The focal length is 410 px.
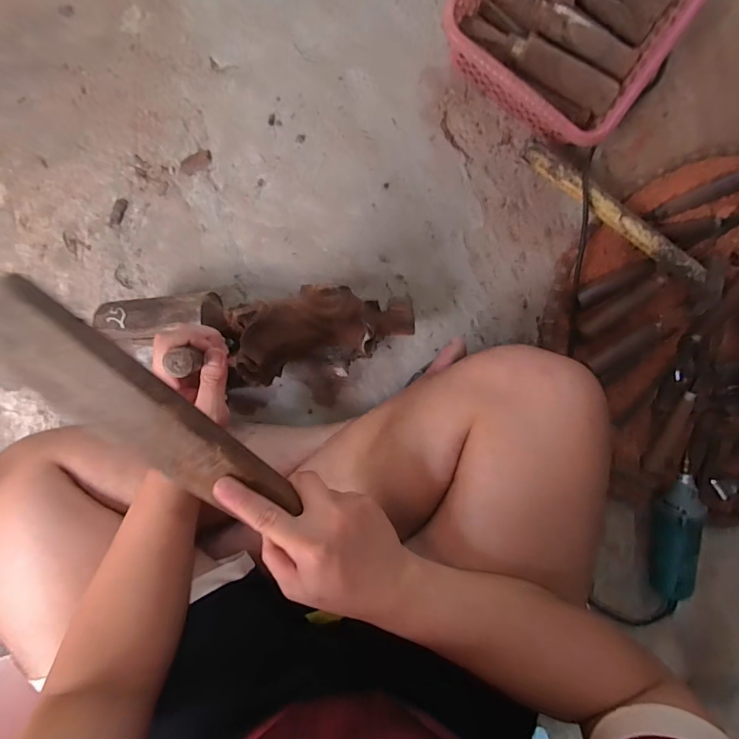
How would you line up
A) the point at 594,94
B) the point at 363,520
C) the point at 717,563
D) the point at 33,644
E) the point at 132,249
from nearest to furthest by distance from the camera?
the point at 363,520
the point at 33,644
the point at 594,94
the point at 132,249
the point at 717,563

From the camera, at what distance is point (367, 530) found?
304 mm

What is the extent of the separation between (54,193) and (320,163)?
13.44 inches

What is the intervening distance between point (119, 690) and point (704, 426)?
0.73m

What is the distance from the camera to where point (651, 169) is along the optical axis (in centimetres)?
53.6

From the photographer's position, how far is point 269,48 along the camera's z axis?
50.9 centimetres

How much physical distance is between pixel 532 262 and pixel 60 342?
53.3 centimetres

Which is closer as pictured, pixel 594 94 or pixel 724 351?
pixel 594 94

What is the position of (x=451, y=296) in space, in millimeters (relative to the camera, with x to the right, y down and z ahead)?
(110, -98, 563)

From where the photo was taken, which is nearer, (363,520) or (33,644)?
(363,520)

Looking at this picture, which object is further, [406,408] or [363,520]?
[406,408]

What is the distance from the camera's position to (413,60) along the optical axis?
0.52 metres

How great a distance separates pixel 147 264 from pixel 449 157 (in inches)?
16.43

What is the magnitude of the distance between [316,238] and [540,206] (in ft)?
0.98

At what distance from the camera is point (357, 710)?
0.33 metres

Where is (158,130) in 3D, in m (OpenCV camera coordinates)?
(-0.265, -0.299, 0.522)

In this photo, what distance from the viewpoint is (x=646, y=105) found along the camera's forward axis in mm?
543

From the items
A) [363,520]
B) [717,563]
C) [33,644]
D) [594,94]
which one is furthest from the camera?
[717,563]

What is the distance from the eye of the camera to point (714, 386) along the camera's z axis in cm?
56.6

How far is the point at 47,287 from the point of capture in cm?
53.7

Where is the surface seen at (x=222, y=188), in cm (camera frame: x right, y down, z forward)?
(-19.0, -23.3, 53.6)

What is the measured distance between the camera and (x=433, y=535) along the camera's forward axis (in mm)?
382

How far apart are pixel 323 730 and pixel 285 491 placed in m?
0.18
